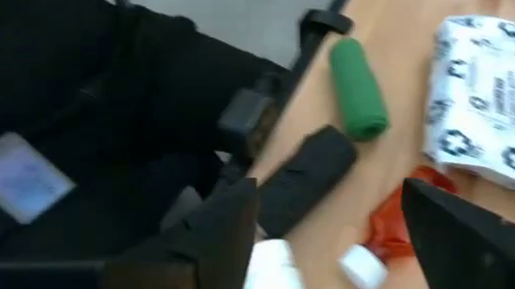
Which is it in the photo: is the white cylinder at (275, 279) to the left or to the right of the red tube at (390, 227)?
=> left
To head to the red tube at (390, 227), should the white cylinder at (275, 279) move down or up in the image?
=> up
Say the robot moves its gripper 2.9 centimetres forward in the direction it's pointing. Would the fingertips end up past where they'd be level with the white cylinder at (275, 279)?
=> no
